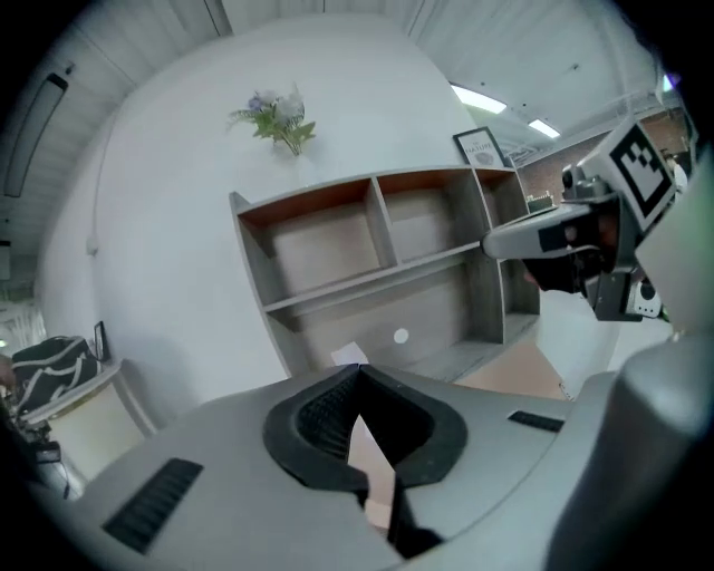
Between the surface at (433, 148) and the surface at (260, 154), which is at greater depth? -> The surface at (433, 148) is further away.
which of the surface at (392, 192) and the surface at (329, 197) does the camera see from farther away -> The surface at (392, 192) is farther.
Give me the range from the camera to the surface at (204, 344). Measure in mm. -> Depth: 449 mm.
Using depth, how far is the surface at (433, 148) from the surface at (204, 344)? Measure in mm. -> About 1086 mm apart.
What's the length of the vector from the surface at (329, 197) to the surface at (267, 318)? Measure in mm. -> Around 329 mm, point to point.
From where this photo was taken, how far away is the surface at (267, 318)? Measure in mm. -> 348 mm.
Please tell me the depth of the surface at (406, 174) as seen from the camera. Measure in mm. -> Around 380 mm.
